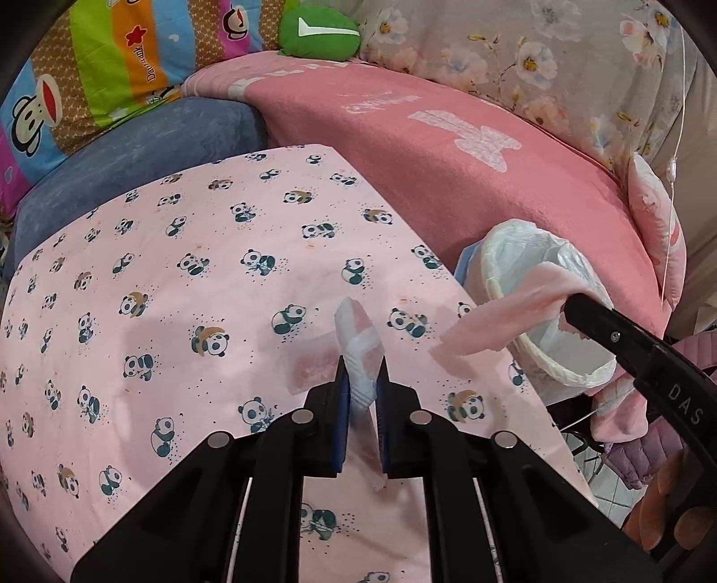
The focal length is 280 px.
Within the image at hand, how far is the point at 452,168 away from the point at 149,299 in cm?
44.0

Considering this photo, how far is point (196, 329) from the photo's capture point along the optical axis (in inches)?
7.82

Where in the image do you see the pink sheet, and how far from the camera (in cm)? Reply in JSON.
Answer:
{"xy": [502, 314], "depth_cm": 15.2}

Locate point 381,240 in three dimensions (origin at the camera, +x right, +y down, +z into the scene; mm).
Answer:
(17, -57, 290)

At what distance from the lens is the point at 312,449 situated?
69mm

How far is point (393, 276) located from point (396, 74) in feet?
2.917

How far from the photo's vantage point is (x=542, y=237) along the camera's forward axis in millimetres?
351

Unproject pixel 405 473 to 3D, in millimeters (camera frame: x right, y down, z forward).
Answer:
(11, 49, 64)

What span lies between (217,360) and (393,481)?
159mm

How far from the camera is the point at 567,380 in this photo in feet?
0.689

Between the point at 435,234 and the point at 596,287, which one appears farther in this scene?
the point at 435,234

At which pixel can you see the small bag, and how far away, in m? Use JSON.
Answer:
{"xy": [359, 345], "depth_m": 0.103}

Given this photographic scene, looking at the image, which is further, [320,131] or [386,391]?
[320,131]

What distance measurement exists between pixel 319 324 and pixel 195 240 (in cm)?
16.8

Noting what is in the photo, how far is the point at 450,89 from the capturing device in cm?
74.0

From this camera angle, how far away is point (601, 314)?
9.9 centimetres

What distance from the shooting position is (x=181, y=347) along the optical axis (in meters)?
0.187

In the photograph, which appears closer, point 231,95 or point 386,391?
point 386,391

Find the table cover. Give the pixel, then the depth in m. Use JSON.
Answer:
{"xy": [188, 323], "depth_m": 0.200}

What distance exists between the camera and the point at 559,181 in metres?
0.441
